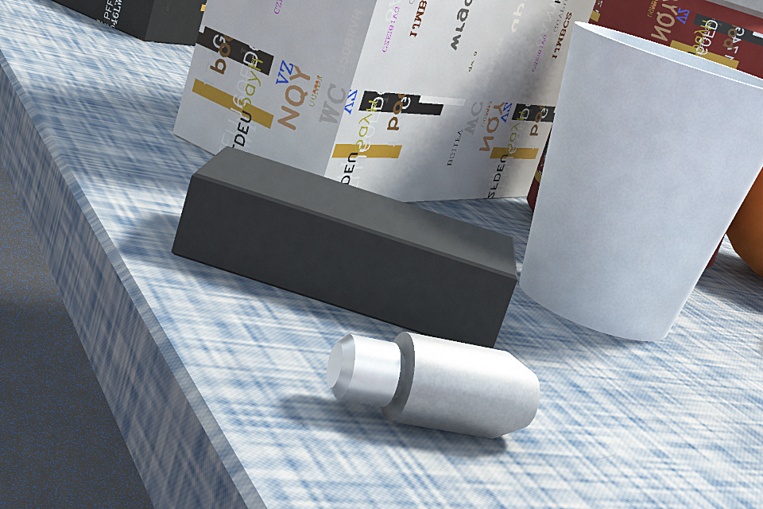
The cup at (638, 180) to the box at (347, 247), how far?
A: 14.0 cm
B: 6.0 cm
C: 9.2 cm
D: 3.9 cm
C
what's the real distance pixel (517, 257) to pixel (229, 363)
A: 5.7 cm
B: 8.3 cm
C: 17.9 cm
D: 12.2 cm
C
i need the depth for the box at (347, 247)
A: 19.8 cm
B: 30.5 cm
B
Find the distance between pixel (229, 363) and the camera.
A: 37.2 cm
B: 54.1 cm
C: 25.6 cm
C
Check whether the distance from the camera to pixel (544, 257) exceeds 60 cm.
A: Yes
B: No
B
